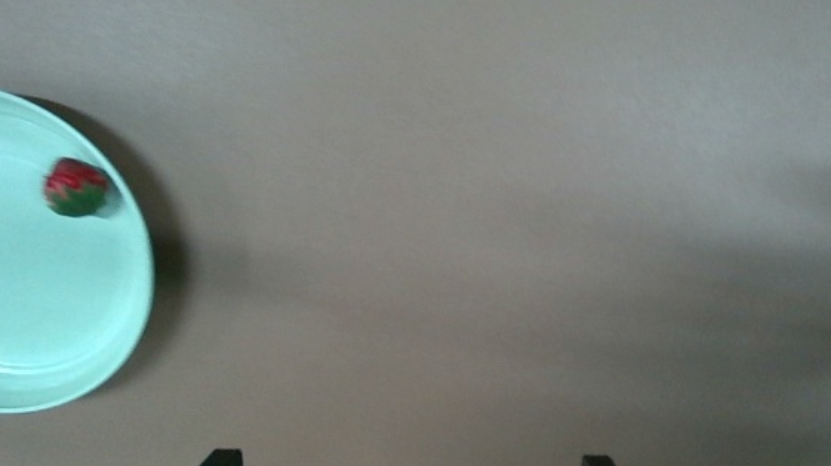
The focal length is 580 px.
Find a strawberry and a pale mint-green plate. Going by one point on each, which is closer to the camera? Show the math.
Strawberry: pixel (77, 185), depth: about 32.0 cm
Pale mint-green plate: pixel (61, 284), depth: about 35.7 cm
Depths: 32.0 < 35.7
Closer to the camera: strawberry
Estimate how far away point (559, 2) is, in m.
0.336
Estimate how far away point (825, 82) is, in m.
0.355
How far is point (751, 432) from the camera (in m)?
0.413
